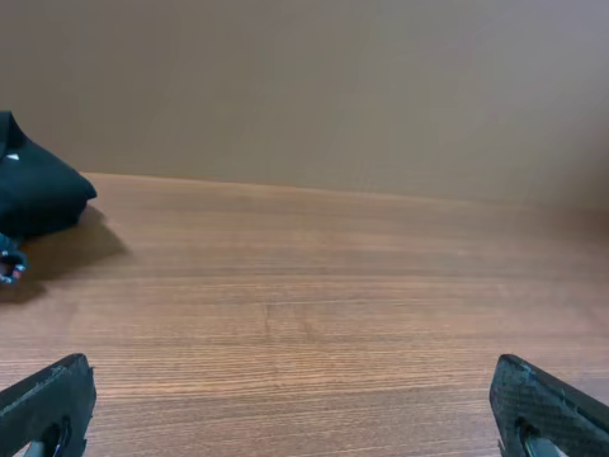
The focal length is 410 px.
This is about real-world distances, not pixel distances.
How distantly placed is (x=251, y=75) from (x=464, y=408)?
0.455m

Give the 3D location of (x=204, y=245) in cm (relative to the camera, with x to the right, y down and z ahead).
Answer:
(-11.0, 1.9, 45.2)

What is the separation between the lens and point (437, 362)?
0.360 metres

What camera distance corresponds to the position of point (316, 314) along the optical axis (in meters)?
0.386

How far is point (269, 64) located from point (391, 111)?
0.192 meters

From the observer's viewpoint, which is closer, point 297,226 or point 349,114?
point 297,226

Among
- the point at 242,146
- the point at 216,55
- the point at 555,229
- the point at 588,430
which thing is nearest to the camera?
the point at 588,430

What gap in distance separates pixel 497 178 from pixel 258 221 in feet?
1.453

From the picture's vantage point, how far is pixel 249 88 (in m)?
0.554

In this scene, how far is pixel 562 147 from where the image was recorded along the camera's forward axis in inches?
27.81

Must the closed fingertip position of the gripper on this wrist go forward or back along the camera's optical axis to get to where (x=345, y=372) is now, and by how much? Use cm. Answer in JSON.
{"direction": "forward", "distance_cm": 23.5}

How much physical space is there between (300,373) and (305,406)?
2.9 centimetres

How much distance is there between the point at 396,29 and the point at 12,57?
1.585ft

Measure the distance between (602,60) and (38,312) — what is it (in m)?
0.809

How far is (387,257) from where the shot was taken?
1.644ft

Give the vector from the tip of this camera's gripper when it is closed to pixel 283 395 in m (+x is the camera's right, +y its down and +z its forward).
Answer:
(-0.013, 0.089, 0.206)

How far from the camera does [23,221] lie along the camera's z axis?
0.344 metres

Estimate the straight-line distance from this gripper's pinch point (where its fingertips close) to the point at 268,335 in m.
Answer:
0.262

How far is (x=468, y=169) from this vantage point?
69.1 centimetres

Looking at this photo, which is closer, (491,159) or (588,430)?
(588,430)

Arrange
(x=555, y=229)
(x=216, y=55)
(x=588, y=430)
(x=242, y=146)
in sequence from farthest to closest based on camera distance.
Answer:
(x=555, y=229) > (x=242, y=146) > (x=216, y=55) > (x=588, y=430)

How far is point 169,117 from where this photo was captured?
553 millimetres

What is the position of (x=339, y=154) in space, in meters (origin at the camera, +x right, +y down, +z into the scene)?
(0.053, -0.113, 0.631)

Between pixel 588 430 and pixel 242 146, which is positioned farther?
pixel 242 146

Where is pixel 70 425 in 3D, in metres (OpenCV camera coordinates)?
(-0.049, 0.041, 0.084)

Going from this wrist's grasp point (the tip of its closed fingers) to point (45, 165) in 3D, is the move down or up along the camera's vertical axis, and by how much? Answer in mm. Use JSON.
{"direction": "up", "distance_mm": 95}

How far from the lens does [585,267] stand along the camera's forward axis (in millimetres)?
575
